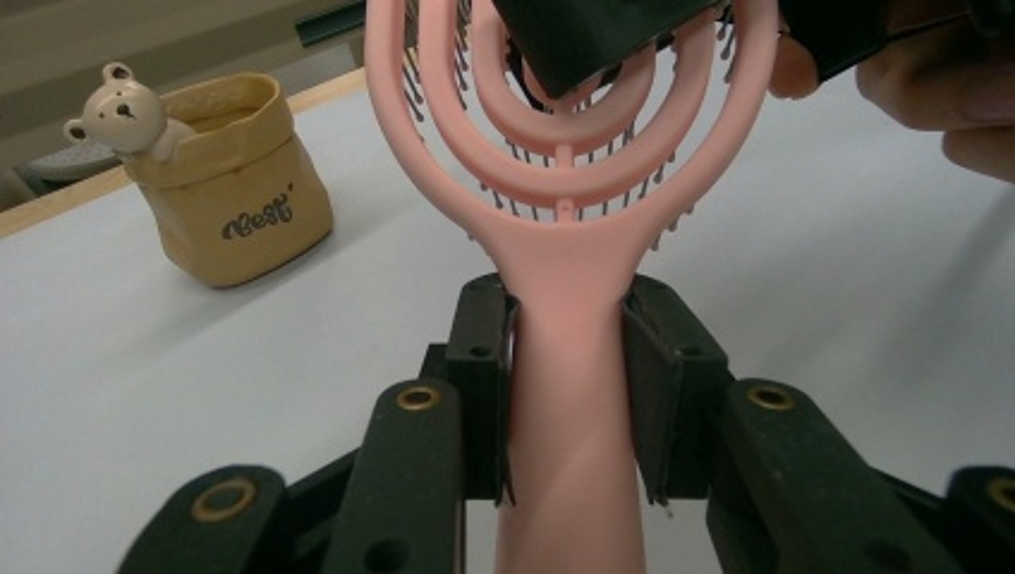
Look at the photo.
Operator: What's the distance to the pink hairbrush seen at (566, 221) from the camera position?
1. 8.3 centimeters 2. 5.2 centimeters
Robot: 1.
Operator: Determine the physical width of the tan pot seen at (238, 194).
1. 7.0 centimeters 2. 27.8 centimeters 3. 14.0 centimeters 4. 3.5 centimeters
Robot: 1.
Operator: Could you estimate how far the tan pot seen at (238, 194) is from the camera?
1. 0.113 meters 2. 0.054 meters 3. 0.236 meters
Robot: 3.
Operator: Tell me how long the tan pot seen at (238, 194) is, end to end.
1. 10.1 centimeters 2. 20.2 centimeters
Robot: 1.
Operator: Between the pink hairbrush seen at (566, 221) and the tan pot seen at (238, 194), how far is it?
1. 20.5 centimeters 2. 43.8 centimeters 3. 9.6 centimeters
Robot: 1.
